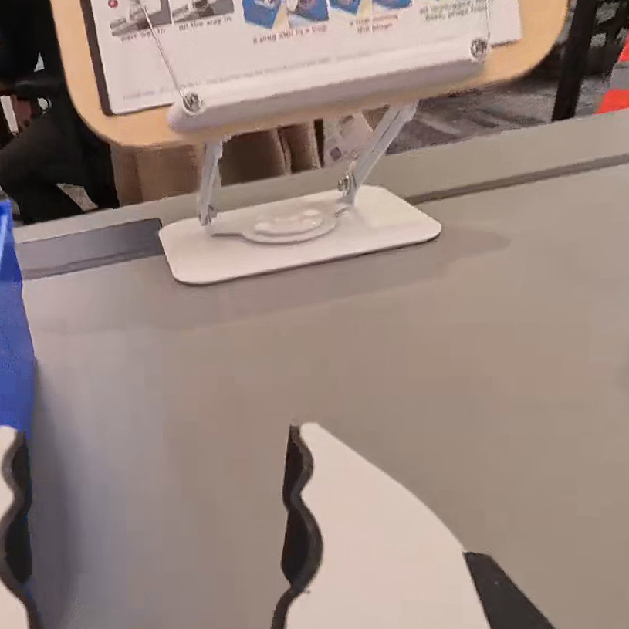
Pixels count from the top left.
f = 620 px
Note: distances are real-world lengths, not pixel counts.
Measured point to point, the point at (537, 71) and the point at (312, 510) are 213 in apart.
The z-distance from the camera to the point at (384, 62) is 19 in.
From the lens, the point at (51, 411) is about 14 in away.
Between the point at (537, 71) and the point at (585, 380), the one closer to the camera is the point at (585, 380).
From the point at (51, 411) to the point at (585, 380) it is 12 in.
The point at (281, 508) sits 11 in from the camera.
